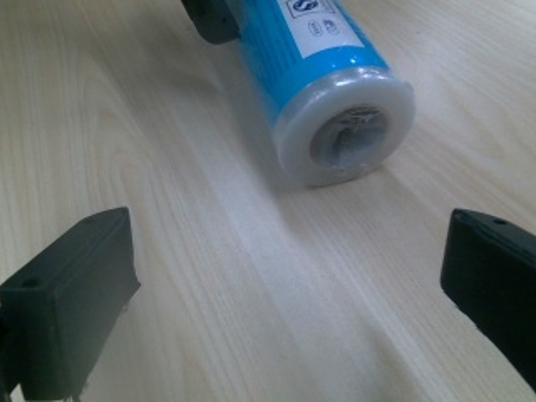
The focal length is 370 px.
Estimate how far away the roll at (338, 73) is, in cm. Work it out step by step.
True span ≈ 5.1 cm
Opposite edges: (265, 99), (382, 59)
Apparent span = √((382 − 265)² + (99 − 59)²) = 124 px
Depth = focal length × true span / apparent span = 370 × 5.1 / 124 = 15.2 cm
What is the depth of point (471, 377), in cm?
12.4
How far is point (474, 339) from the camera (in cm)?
13.1
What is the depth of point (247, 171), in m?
0.184
